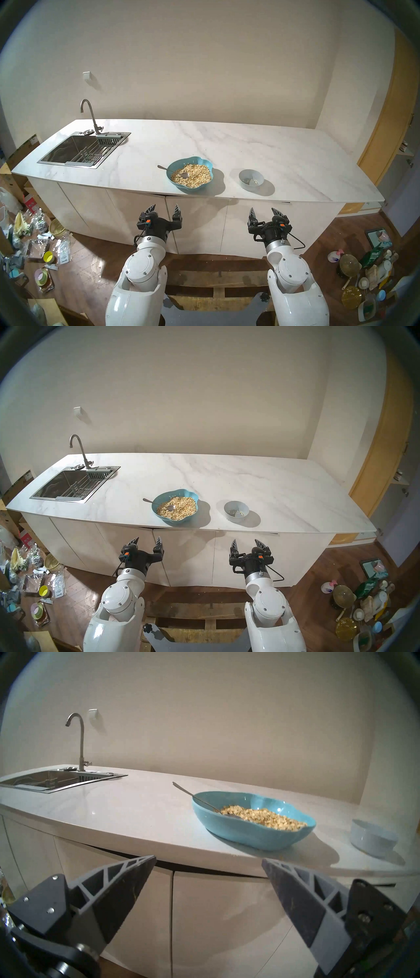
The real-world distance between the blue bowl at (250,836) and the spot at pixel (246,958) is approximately 29 centimeters.
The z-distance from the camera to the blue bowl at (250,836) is 23 centimeters.
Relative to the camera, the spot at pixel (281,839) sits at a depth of 22 centimeters.
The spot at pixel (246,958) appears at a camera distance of 30 centimeters.
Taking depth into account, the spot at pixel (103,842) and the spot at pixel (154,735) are 104 centimeters apart.
